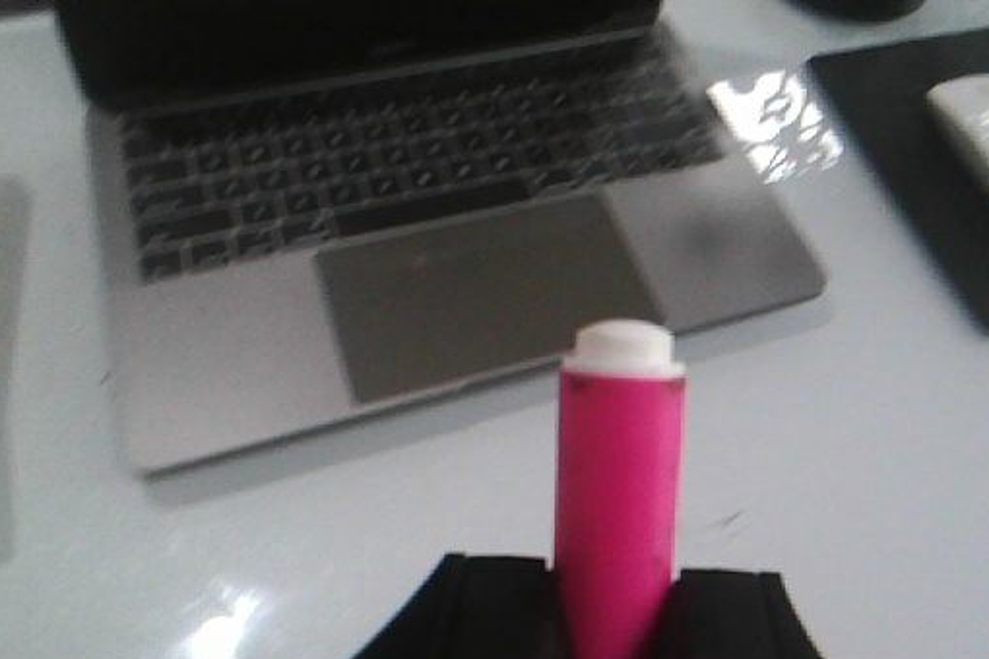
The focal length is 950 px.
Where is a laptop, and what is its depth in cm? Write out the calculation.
Position in the image: (369, 204)
Edge pixels: (99, 237), (734, 141)
Size in pixels = sqrt((734 - 99)^2 + (237 - 141)^2) = 642 px
Actual size: about 30.1 cm
Depth = focal length * actual size / size in pixels = 950 * 30.1 / 642 = 44.5 cm
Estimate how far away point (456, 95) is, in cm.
48.8
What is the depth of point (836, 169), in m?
0.500
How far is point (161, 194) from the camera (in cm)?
43.1
